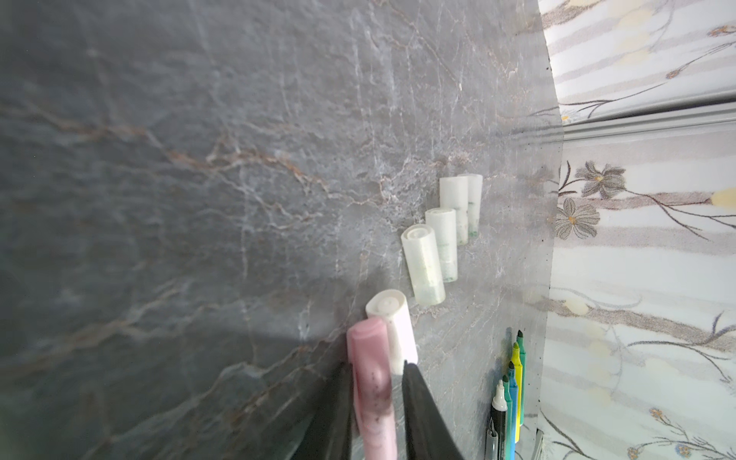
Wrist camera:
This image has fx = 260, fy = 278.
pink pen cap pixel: [370, 358]
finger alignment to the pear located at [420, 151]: no pear in view
